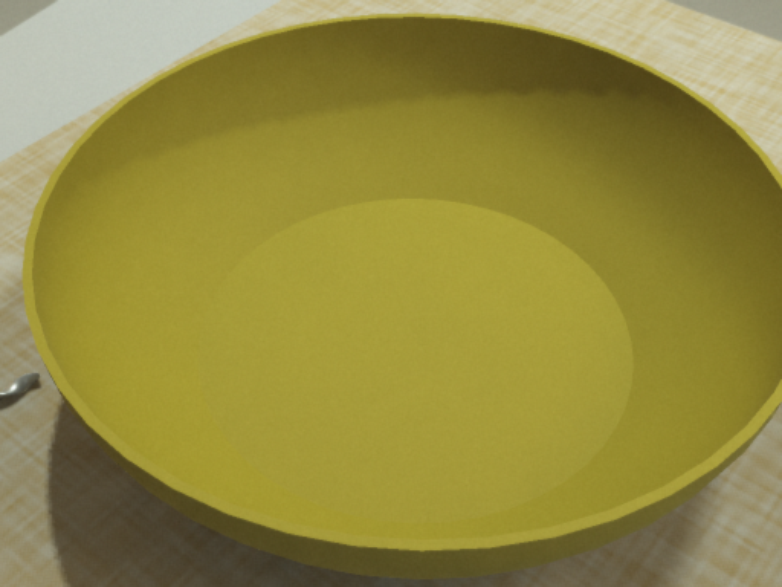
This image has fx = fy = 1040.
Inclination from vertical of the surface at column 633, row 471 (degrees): 50
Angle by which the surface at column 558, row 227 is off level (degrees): 35
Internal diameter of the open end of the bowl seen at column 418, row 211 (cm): 23.3
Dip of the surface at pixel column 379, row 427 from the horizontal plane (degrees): 0
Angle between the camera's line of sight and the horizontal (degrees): 45
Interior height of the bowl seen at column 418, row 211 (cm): 5.7
